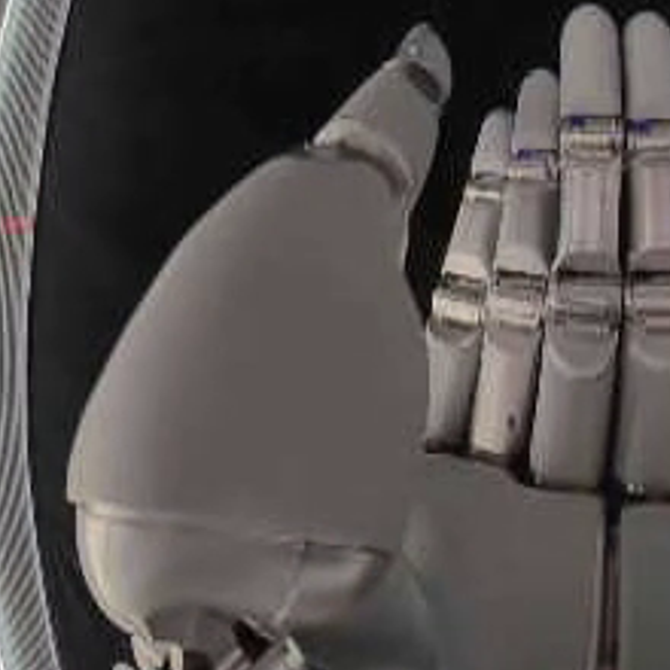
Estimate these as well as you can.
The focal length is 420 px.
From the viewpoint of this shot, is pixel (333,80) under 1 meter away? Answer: yes
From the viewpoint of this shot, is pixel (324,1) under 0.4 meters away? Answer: no
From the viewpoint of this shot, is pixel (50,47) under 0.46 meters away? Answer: no
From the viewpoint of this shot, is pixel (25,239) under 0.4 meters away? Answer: no
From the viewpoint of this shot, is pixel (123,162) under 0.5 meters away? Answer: no
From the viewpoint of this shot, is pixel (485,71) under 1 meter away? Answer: yes
